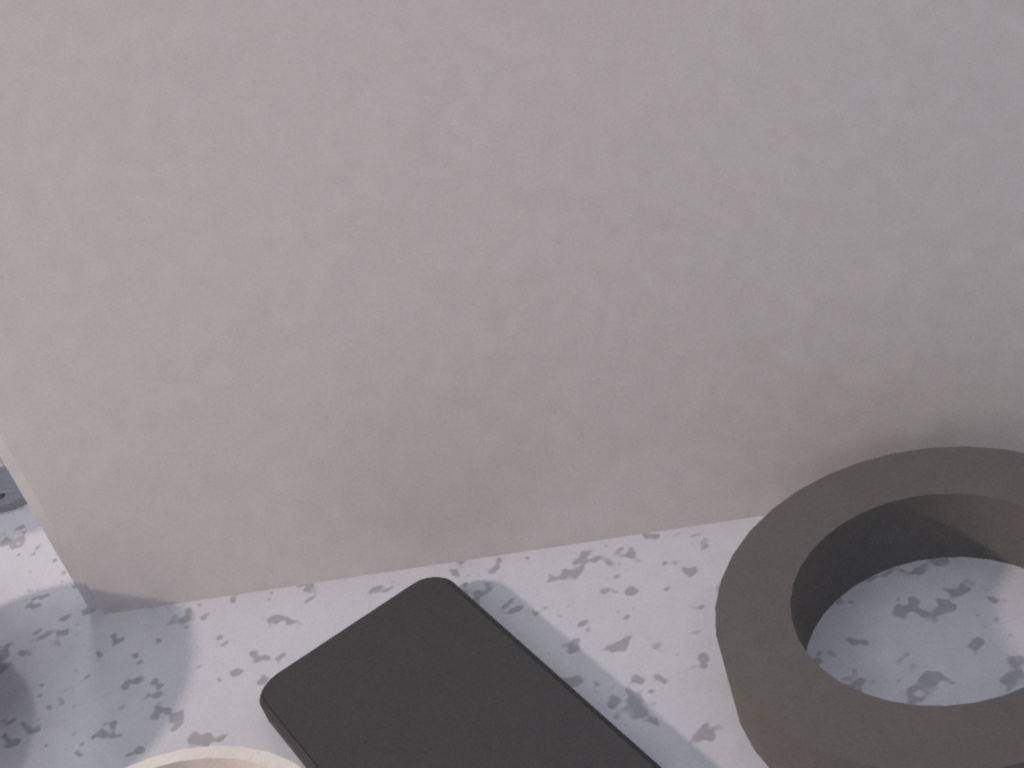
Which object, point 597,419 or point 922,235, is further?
point 597,419

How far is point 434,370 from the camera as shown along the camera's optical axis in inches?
17.65

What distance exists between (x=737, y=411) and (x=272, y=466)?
143 millimetres

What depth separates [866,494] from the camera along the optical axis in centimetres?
43.1

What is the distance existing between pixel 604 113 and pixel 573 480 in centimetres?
12.3

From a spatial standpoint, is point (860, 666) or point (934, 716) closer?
point (934, 716)

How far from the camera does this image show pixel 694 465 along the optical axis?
0.46 meters

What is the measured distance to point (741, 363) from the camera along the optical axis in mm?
439

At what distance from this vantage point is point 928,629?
0.42 m

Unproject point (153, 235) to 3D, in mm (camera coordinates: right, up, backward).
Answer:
(-100, 41, -428)

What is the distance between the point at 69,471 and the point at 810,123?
251 mm

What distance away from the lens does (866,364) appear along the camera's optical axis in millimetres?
435

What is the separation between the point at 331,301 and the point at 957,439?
0.19 metres

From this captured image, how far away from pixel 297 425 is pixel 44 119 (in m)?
0.12

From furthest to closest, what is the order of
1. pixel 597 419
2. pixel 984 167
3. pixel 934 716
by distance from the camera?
1. pixel 597 419
2. pixel 984 167
3. pixel 934 716

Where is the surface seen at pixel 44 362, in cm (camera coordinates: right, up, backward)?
(-13.9, 0.6, -45.8)

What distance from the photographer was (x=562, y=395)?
45.0 cm

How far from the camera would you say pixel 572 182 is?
408mm

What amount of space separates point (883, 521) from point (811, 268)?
7.4cm

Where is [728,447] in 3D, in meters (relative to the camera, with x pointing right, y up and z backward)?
(0.064, -0.019, -0.457)

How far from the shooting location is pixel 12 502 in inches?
23.02

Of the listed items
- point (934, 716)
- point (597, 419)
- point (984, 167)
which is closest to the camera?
point (934, 716)
